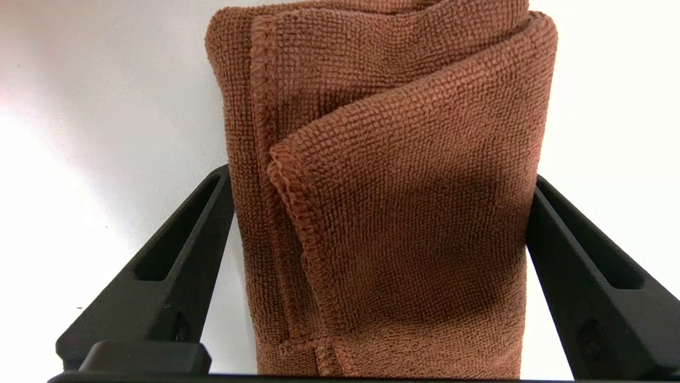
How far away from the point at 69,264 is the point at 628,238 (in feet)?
0.805

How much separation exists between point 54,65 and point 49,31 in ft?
0.033

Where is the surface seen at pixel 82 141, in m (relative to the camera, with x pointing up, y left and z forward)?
(0.019, 0.094, 0.123)

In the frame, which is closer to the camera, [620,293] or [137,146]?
[620,293]

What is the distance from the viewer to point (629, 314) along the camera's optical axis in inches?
2.61

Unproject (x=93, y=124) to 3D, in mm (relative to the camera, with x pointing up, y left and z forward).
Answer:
(24, 88, 120)

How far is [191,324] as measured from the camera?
0.263 ft

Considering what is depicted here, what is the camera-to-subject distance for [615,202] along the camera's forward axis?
0.144 meters

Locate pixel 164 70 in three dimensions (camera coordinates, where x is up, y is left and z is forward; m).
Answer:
(0.041, 0.059, 0.113)

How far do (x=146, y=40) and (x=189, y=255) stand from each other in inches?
2.92

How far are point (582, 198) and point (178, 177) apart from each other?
0.163 metres

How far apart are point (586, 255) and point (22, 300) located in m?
0.218

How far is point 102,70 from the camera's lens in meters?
0.112

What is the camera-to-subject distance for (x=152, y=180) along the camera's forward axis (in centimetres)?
13.1

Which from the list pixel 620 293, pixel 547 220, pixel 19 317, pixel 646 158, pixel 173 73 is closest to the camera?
pixel 620 293

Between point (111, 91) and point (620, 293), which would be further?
point (111, 91)

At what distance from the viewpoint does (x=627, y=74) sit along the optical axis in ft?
0.393

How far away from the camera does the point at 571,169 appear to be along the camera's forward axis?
136mm

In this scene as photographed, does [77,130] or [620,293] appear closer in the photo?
[620,293]

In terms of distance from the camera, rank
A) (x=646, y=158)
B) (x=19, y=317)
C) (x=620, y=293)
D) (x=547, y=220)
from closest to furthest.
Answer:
(x=620, y=293) < (x=547, y=220) < (x=646, y=158) < (x=19, y=317)

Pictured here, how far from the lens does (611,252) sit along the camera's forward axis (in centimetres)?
8.0

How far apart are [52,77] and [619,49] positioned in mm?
190

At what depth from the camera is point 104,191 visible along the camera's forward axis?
0.132 metres
